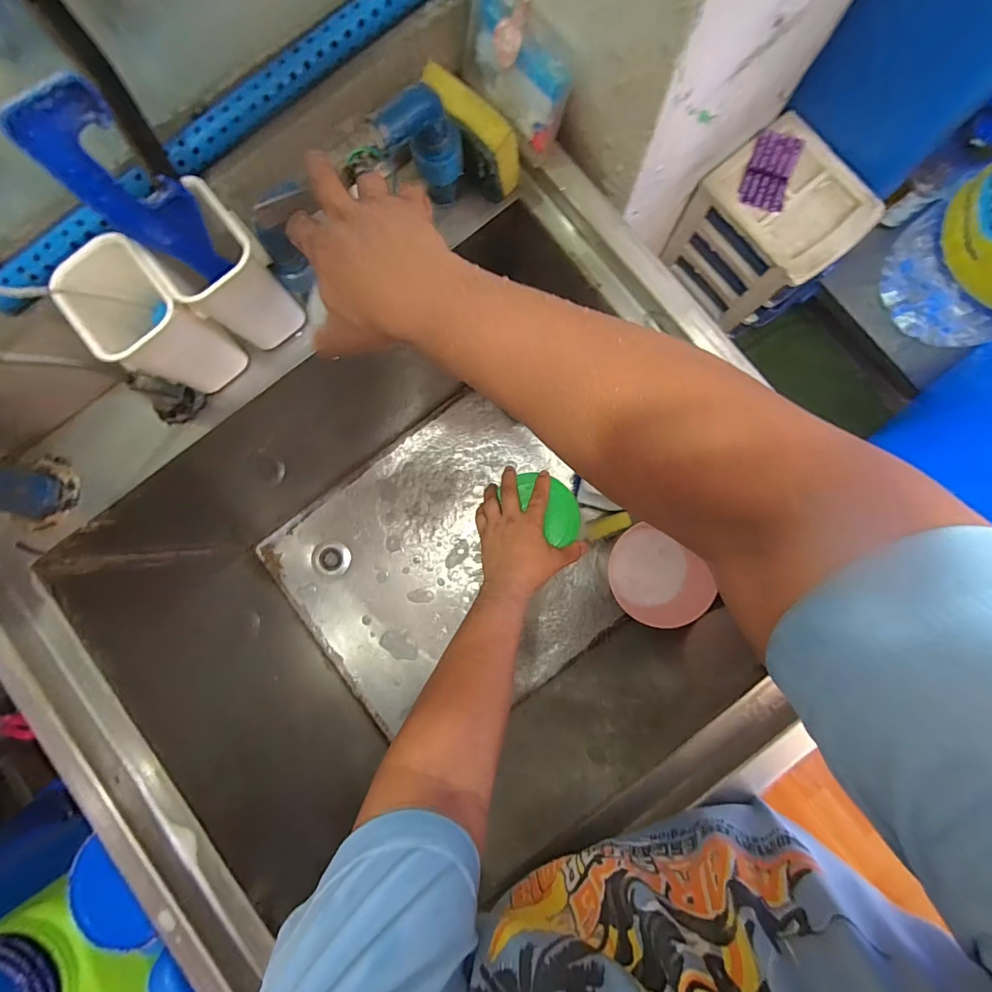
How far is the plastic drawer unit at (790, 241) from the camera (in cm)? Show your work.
Edges: (690, 293), (840, 159)
Actual span ≈ 26.0 cm
Span in the image = √((840 - 690)² + (293 - 159)²) = 201 px
Focal length ≈ 440 px
Depth = focal length · actual span / span in the image = 440 · 26.0 / 201 = 56.9 cm
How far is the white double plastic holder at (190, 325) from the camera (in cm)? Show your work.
Edges: (92, 355), (253, 235)
Actual span ≈ 17.9 cm
Span in the image = √((253 - 92)² + (355 - 235)²) = 201 px
Depth = focal length · actual span / span in the image = 440 · 17.9 / 201 = 39.2 cm
